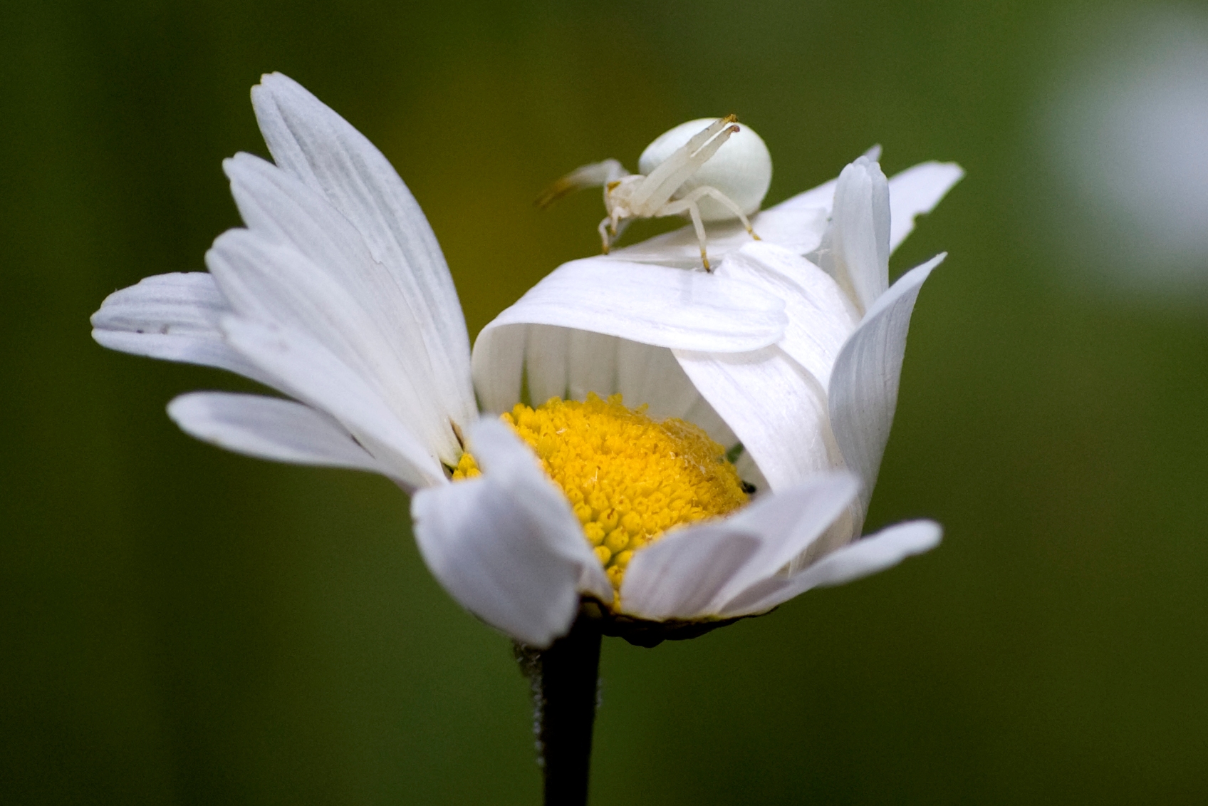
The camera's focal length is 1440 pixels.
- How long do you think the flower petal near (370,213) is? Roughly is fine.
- 2 centimeters.
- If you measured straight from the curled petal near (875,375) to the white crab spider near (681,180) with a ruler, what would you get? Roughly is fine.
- 2 centimeters.
